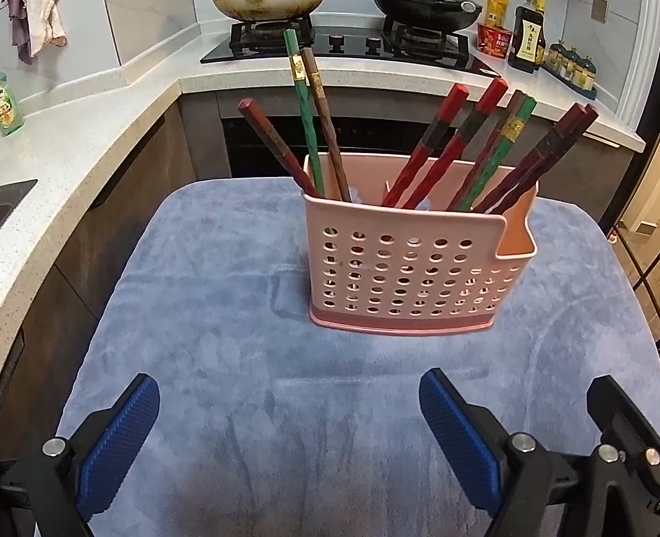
Query: whether the spot at pixel (x=337, y=256) is farther from the viewer than the spot at pixel (x=237, y=68)
Write 1 for yes and 0 for no.
Result: 0
Query: camera to the spot at pixel (x=238, y=245) distance pls
In cm, please.
Result: Around 38.2cm.
Query: Quick one: depth of the spot at pixel (x=158, y=37) in cm?
Result: Around 72.5cm.
Query: How far off is the spot at pixel (x=90, y=82) from whoever took this picture in cm?
Result: Around 58.7cm.
Query: What depth does the camera see the spot at pixel (x=449, y=533) at in cm?
Result: Around 19.4cm.
